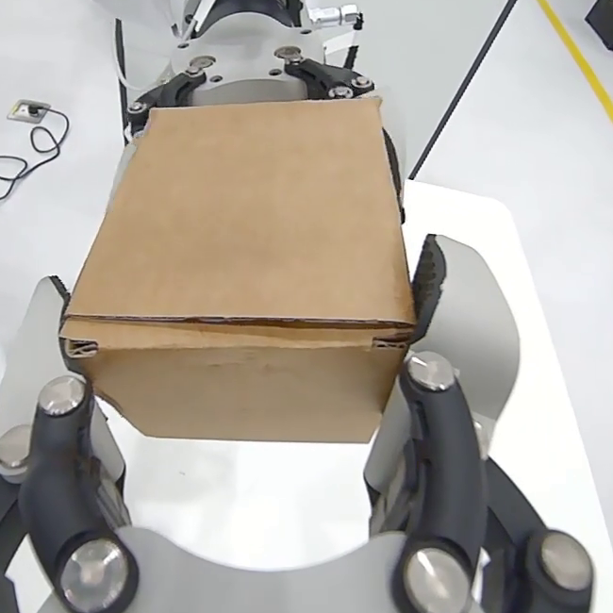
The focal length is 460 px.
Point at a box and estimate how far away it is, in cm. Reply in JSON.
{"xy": [241, 296], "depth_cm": 10.0}
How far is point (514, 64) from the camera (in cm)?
243.0
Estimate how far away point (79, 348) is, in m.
0.098
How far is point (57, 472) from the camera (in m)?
0.075
